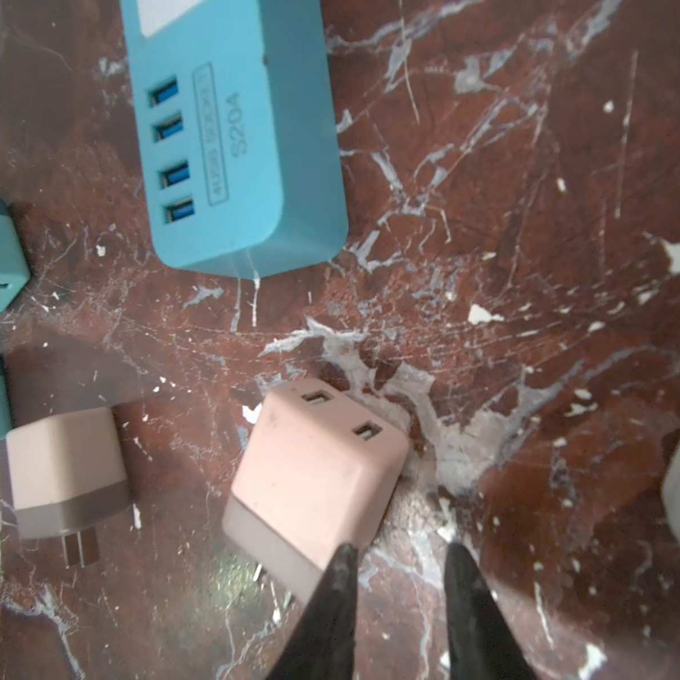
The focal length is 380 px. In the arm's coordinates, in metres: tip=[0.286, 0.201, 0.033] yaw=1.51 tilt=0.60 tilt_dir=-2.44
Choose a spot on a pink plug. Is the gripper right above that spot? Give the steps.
Pink plug: pixel (320, 471)
Where the gripper would land: (426, 515)
Error right in the picture ≈ -0.019 m
Error up in the picture ≈ 0.019 m
Picture right, in the arm's axes = (cos(yaw), sin(yaw)) = (cos(1.51), sin(1.51)) = (0.061, 0.998)
Picture up, in the arm's axes = (-sin(yaw), cos(yaw)) = (-0.998, 0.061)
Move = error right × picture right + error up × picture up = -0.019 × (0.061, 0.998) + 0.019 × (-0.998, 0.061) = (-0.020, -0.018) m
Target = tip + move = (0.286, 0.201) + (-0.020, -0.018) = (0.266, 0.183) m
Distance to move = √((-0.020)² + (-0.018)²) = 0.027 m
Lined up (within 0.02 m)? 0.027 ≥ 0.02, so no
